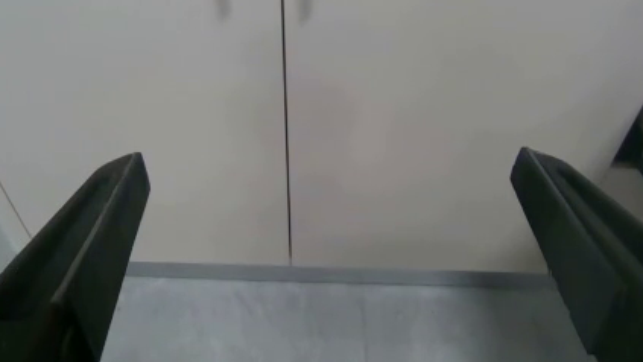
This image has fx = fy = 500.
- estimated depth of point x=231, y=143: 0.512 m
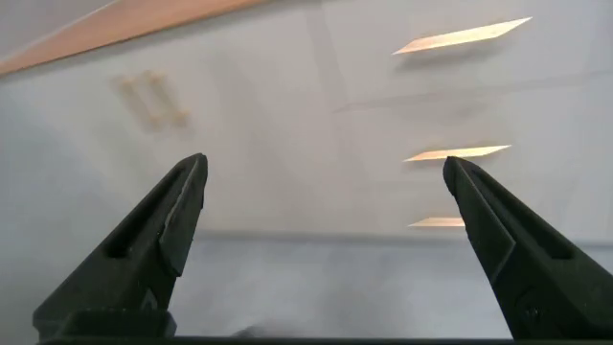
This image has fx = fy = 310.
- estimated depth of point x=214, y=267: 1.018 m
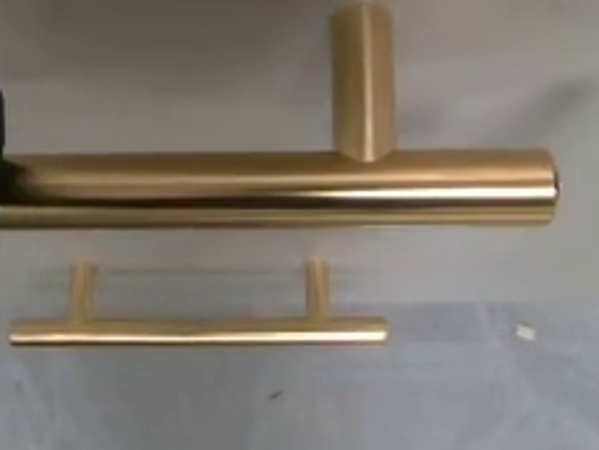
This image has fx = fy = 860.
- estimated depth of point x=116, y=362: 0.480 m
